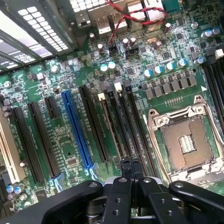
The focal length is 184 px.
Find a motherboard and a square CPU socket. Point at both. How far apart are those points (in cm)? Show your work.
Motherboard: at (70, 149), depth ≈ 21.6 cm
Square CPU socket: at (186, 144), depth ≈ 21.4 cm
Gap across the image ≈ 13.6 cm
Depth gap = 21.6 - 21.4 = 0.2 cm
Distance = √(gap across the image² + depth gap²) = √(13.6² + 0.2²) = 13.6 cm
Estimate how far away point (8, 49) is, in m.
0.165
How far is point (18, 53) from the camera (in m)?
0.179
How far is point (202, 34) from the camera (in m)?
0.212
